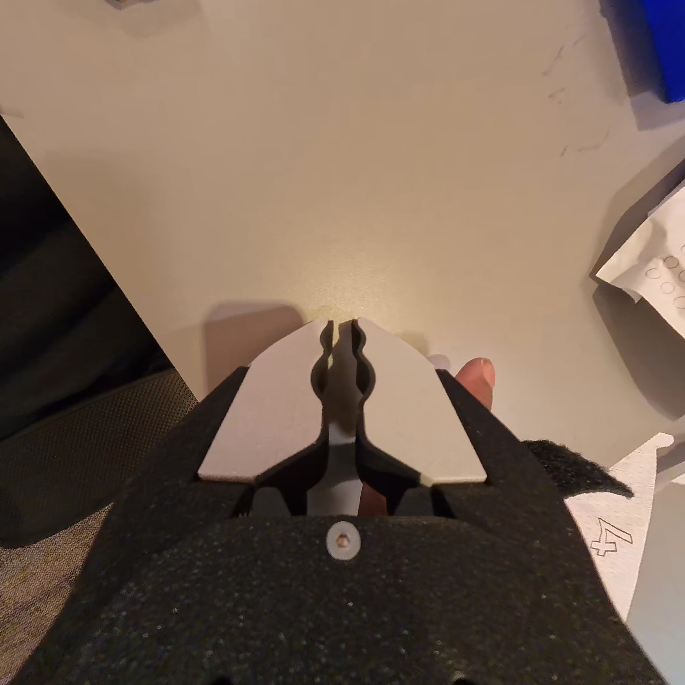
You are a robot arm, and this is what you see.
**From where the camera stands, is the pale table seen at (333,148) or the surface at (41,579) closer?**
The pale table seen at (333,148).

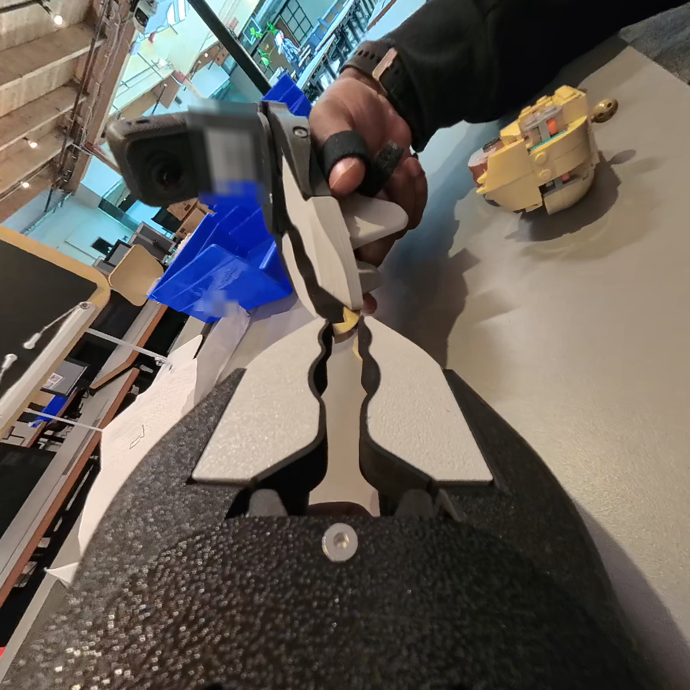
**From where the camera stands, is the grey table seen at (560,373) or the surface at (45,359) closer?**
The grey table seen at (560,373).

